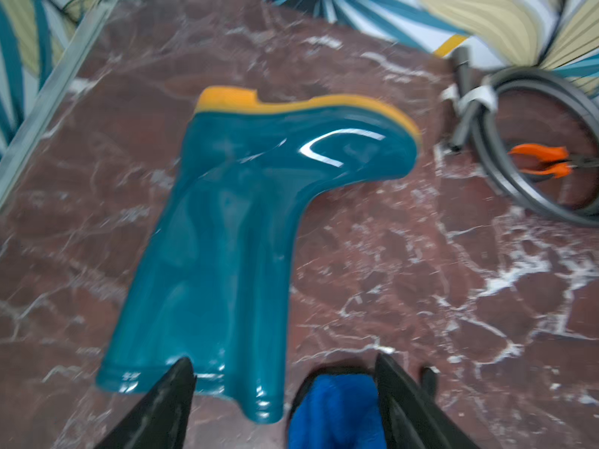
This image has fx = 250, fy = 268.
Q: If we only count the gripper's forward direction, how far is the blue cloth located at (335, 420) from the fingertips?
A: 2.6 inches
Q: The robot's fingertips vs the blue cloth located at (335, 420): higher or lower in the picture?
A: Higher
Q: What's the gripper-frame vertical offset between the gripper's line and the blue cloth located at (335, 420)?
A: 6.4 inches down
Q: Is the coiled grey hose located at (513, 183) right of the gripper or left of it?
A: Right
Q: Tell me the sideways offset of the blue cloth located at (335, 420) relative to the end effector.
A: 1.9 inches right
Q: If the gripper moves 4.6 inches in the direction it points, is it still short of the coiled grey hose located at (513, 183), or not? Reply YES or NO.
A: YES
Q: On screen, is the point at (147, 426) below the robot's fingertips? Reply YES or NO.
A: YES
